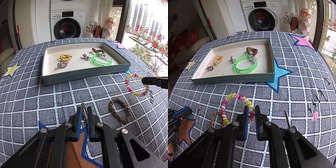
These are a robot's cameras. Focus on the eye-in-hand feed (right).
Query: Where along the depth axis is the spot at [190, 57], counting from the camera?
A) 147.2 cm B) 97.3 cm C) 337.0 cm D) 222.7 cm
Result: B)
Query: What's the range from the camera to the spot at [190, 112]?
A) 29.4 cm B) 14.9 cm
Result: B)
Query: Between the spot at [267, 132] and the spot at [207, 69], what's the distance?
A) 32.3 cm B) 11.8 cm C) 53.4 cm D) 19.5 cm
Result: A)
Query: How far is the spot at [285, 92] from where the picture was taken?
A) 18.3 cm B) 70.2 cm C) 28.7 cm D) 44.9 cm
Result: A)
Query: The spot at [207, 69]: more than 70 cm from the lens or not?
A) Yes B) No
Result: B)
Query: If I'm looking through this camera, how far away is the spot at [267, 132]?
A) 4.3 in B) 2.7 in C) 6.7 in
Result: B)
